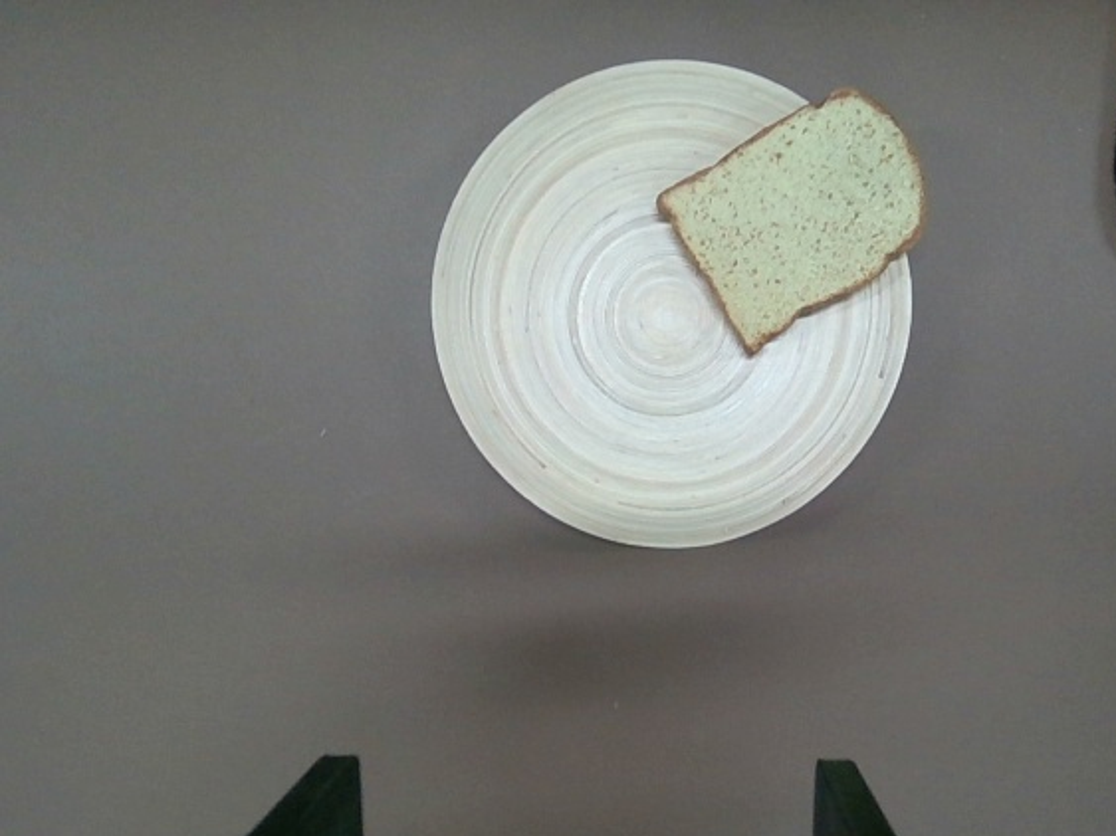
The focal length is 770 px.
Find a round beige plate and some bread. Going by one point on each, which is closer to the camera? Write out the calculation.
Round beige plate: pixel (601, 377), depth ≈ 51.3 cm
Bread: pixel (803, 212), depth ≈ 46.5 cm
Comparison: 46.5 < 51.3
Answer: bread
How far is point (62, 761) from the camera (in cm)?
55.1
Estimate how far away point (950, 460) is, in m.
0.534
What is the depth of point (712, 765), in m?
0.562
